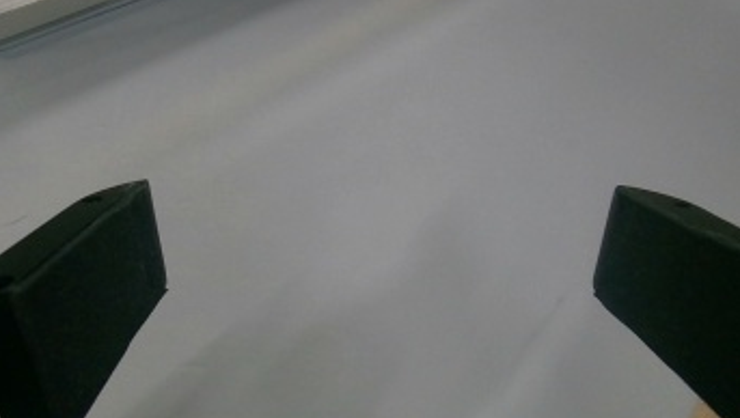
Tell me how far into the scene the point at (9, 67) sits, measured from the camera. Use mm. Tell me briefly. The estimated depth of the point at (9, 67) from the camera is 171 millimeters.
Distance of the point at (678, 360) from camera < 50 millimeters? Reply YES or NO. NO
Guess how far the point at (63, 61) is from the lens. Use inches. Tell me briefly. Looking through the camera, the point at (63, 61) is about 6.9 inches away.
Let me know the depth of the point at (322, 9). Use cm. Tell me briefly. In this image, the depth of the point at (322, 9) is roughly 21.6 centimeters.
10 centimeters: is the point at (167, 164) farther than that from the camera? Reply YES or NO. YES
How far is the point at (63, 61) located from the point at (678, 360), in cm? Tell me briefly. The distance separating the point at (63, 61) and the point at (678, 360) is roughly 21.3 centimeters.
